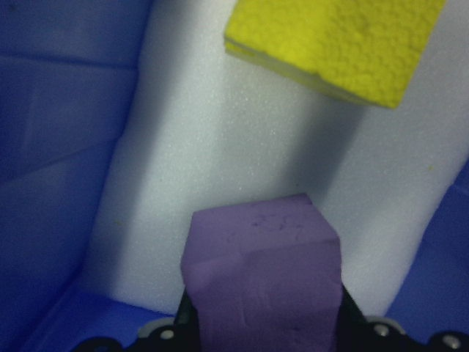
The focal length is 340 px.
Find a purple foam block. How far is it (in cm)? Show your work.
Position in the image: (261, 264)
Edge pixels: (182, 273), (340, 273)
Apparent span = 340 - 182 = 158 px
Physical span ~ 5.6 cm
Distance from the camera = focal length * physical span / apparent span = 340 * 5.6 / 158 = 12.1 cm
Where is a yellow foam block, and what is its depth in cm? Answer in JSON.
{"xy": [355, 50], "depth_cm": 10.1}
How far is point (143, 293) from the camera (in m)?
0.191
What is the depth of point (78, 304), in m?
0.184
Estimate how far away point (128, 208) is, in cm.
17.7
